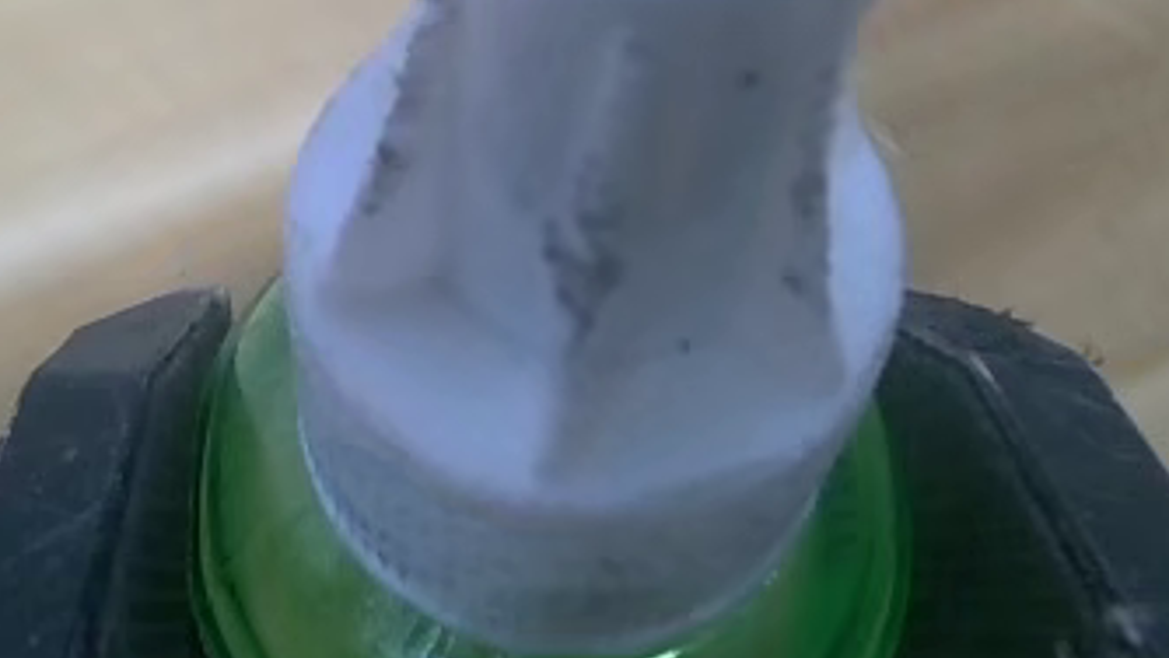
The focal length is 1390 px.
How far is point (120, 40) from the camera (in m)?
0.17
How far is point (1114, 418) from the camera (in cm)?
7.1
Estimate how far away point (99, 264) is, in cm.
14.8
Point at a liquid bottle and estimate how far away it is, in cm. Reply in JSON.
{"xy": [568, 540], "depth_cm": 5.9}
